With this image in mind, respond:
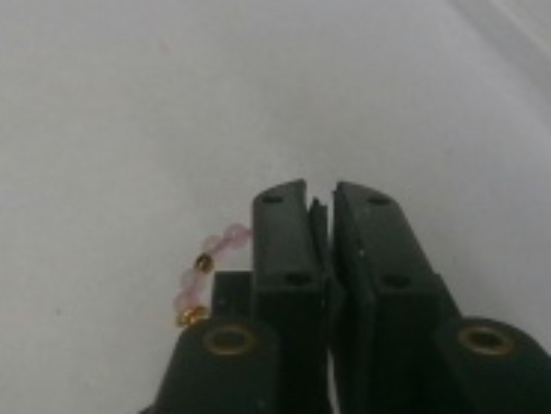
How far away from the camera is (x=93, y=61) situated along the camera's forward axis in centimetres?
16.0

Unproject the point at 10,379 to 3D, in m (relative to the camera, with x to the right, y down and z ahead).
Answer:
(-0.052, 0.034, 0.125)

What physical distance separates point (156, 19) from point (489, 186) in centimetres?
9.2

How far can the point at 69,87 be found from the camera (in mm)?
156

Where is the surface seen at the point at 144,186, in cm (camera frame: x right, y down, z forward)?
(-3.0, -0.5, 14.5)

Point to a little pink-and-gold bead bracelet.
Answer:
(198,272)

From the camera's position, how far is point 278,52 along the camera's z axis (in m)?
0.163

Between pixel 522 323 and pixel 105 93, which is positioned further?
pixel 105 93

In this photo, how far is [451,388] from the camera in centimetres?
6.5

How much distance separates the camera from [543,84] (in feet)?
0.528

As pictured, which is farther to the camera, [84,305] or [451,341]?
[84,305]

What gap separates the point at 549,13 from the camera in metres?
0.171

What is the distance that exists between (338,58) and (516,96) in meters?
0.044

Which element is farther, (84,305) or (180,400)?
(84,305)

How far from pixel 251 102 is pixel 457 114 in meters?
0.049

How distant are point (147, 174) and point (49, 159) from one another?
0.92 inches

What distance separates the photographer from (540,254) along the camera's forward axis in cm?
14.0

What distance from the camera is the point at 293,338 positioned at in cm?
7.7
